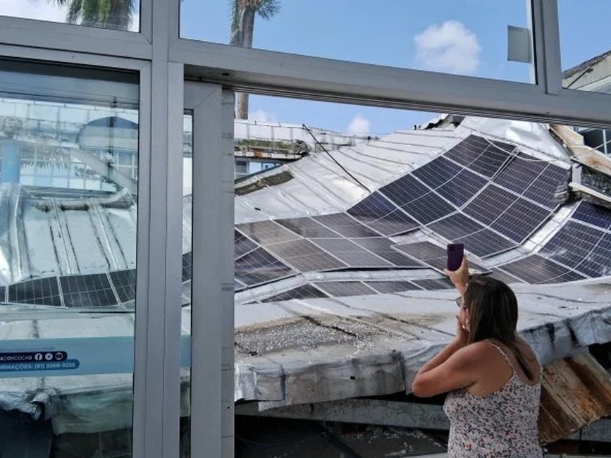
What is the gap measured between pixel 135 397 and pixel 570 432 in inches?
129

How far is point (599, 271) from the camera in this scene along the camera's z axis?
5633mm

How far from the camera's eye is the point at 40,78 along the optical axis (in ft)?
3.20

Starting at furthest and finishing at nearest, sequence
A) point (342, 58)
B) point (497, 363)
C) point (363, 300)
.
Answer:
point (363, 300) > point (497, 363) > point (342, 58)

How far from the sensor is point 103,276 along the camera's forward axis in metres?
0.99

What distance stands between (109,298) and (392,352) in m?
2.69

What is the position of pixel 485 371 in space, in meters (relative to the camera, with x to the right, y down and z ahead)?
(0.44, 0.35, 1.53)

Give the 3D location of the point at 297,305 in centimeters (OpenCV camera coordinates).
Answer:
(-6, 56, 451)

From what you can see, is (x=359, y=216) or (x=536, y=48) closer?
(x=536, y=48)

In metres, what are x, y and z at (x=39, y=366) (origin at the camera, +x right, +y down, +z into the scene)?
(-0.41, 0.21, 0.93)

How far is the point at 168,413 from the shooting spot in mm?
986

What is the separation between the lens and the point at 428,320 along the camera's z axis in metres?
4.08

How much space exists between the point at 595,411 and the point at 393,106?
3.18 metres

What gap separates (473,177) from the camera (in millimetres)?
6956

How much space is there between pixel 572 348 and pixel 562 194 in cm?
290

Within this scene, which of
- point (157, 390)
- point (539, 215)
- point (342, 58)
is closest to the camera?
point (157, 390)

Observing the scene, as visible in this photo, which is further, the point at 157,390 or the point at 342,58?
the point at 342,58

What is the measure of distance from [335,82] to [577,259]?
211 inches

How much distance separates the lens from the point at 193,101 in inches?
43.2

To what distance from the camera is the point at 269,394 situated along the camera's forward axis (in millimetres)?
3168

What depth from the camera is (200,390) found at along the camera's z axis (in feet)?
3.45

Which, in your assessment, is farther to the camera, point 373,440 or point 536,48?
point 373,440

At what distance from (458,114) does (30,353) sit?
3.25ft
